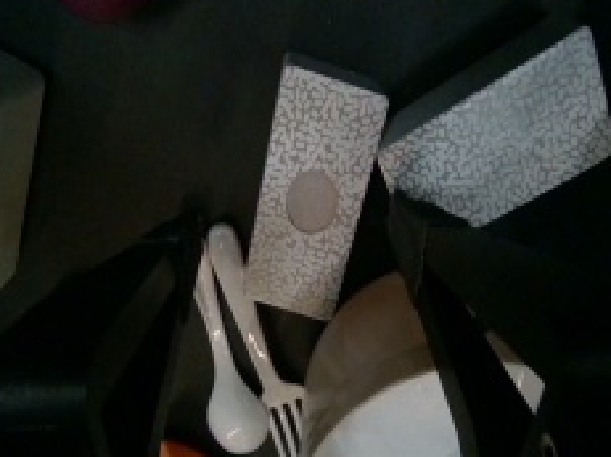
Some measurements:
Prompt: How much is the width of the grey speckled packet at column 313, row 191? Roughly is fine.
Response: 36 millimetres

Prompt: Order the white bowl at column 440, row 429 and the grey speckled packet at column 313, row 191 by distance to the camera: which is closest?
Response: The grey speckled packet

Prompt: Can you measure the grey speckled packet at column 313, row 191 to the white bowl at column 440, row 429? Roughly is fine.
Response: 115 millimetres

